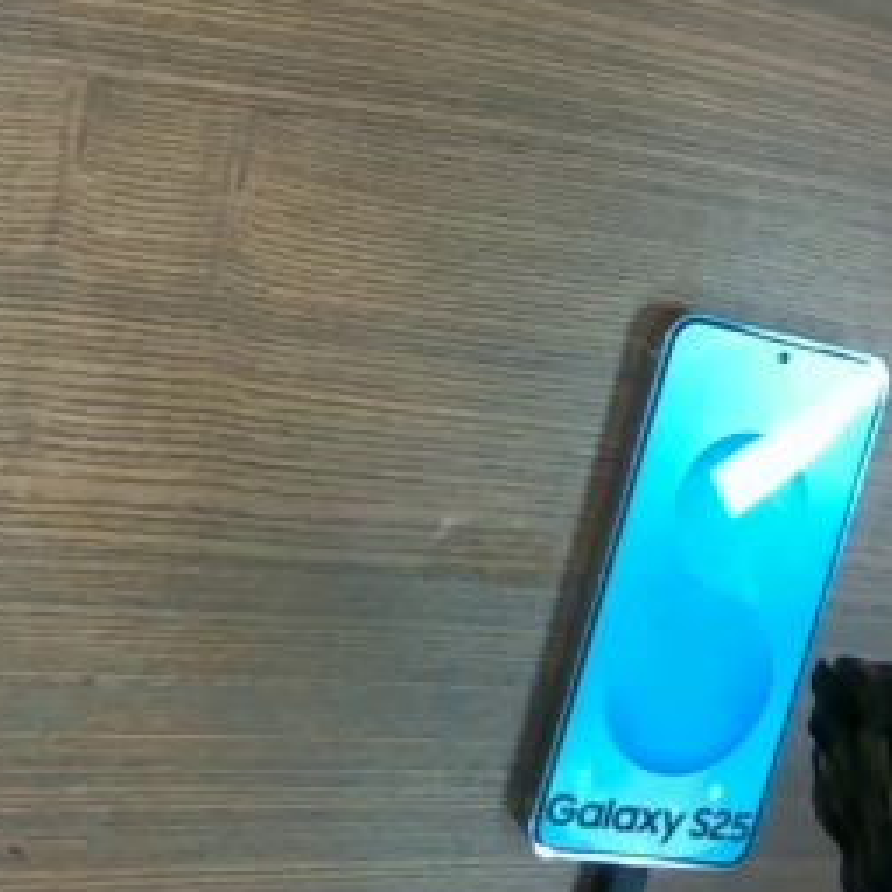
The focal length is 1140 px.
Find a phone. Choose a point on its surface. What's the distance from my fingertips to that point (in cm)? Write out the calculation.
Where the fingertips would meet: at (301, 713), depth ≈ 9.5 cm
Phone: at (767, 400), depth ≈ 29.4 cm
Ahead = object depth − fingertip depth = 29.4 − 9.5 = 19.9 cm
Right of the fingertips ≈ 11.9 cm
Down from the fingertips ≈ -1.1 cm
Straight-line distance = √(ahead² + right² + down²) = √(19.9² + 11.9² + (-1.1)²) = 23.2 cm
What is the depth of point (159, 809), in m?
0.27
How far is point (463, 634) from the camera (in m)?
0.29
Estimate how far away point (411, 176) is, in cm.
26.9
